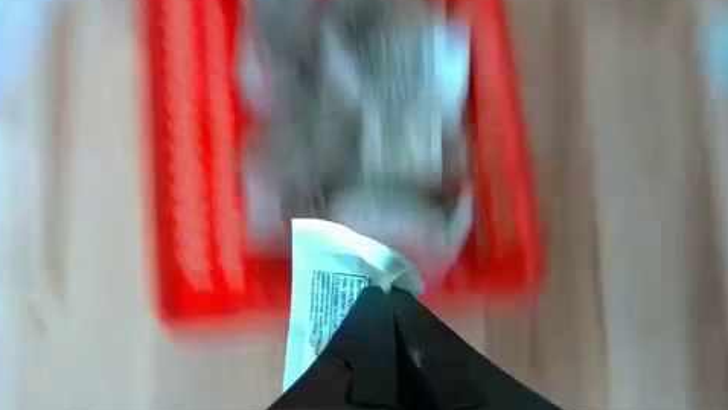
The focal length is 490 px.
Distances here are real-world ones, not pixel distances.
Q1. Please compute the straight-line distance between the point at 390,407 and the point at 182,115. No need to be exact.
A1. 141 millimetres.

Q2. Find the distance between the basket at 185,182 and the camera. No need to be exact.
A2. 165 millimetres.

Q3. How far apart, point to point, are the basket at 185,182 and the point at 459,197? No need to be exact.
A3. 94 millimetres.

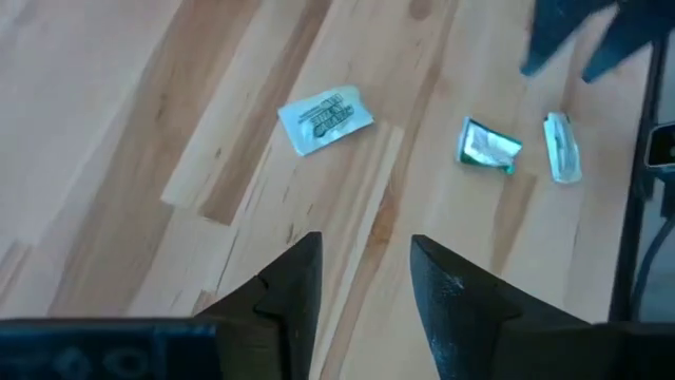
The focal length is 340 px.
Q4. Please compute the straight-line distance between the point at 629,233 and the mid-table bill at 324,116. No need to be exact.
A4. 300 millimetres.

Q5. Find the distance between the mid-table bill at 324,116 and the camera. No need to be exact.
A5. 237 millimetres.

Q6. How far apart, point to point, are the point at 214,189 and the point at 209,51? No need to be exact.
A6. 91 millimetres.

